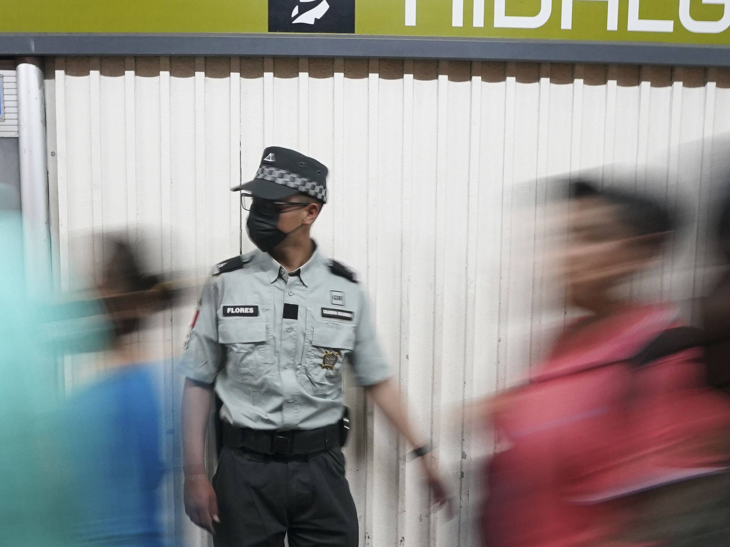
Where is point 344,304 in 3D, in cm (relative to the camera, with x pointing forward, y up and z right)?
(308, -11, -7)

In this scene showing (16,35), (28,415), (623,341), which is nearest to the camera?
(28,415)

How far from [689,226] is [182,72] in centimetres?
201

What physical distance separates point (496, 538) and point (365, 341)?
1248mm

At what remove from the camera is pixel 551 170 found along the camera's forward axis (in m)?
3.61

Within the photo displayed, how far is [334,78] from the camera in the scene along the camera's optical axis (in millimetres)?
3462

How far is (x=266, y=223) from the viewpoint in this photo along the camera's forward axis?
9.96ft

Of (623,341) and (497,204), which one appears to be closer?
(623,341)

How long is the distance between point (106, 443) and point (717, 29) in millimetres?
2694

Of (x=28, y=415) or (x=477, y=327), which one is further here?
(x=477, y=327)

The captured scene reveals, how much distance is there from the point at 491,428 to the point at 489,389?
145 cm

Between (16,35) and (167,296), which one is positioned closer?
(167,296)

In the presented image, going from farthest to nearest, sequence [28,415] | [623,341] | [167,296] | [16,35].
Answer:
[16,35] → [167,296] → [623,341] → [28,415]

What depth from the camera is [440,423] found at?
3.54m

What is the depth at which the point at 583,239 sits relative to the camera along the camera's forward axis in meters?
2.08

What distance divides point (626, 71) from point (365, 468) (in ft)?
5.84

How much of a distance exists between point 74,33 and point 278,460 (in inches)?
65.5

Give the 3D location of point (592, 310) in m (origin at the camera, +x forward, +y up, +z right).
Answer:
(2.08, -0.09, 0.50)

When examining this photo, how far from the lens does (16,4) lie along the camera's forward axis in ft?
10.7

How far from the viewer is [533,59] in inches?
137

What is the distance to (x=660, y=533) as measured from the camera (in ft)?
4.55

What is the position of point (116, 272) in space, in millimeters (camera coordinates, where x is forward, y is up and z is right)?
(2397, 0, -663)

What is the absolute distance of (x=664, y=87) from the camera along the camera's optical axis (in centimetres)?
365
